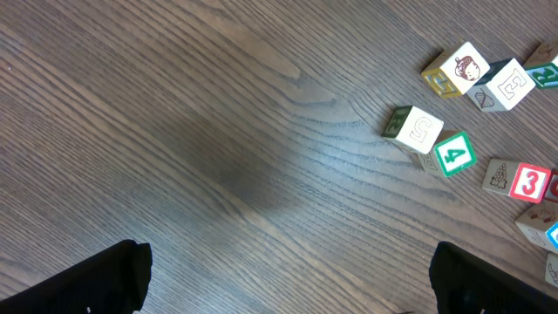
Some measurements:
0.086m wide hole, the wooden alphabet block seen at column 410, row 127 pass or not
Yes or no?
yes

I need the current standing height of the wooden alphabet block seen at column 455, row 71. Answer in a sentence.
The wooden alphabet block seen at column 455, row 71 stands 0.031m high.

